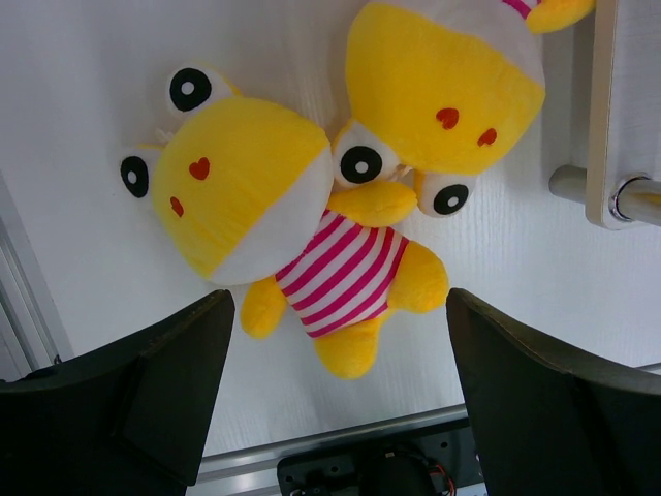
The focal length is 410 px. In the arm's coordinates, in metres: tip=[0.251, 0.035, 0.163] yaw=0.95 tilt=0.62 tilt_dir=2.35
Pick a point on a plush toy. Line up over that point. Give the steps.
Plush toy: at (238, 185)
Going straight down, the gripper lands at: (323, 245)
Error right in the picture ≈ -0.042 m
Error up in the picture ≈ 0.036 m
Picture right, in the arm's axes = (cos(yaw), sin(yaw)) = (cos(0.95), sin(0.95)) = (0.582, 0.813)
Picture up, in the arm's axes = (-sin(yaw), cos(yaw)) = (-0.813, 0.582)
Move = error right × picture right + error up × picture up = -0.042 × (0.582, 0.813) + 0.036 × (-0.813, 0.582) = (-0.054, -0.013) m
Goal = tip + move = (0.251, 0.035) + (-0.054, -0.013) = (0.197, 0.022) m
Length of the move = √((-0.054)² + (-0.013)²) = 0.056 m
Lined up to begin with (within 0.02 m)? 0.056 ≥ 0.02, so no
